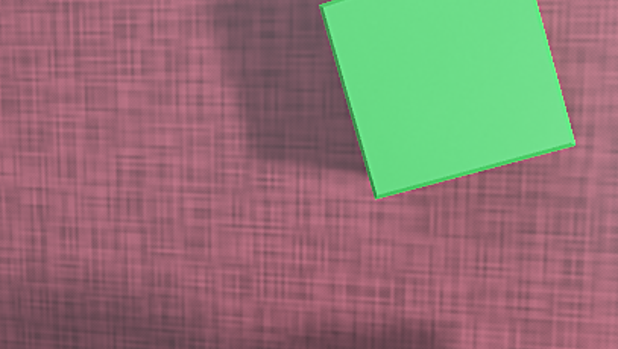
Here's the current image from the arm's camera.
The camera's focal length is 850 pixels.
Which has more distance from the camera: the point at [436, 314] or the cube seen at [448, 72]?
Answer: the point at [436, 314]
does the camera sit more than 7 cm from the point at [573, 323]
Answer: yes
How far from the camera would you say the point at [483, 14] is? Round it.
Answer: 14 cm
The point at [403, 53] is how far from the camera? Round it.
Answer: 14 cm
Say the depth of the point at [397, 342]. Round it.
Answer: 18 cm
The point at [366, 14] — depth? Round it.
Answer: 14 cm
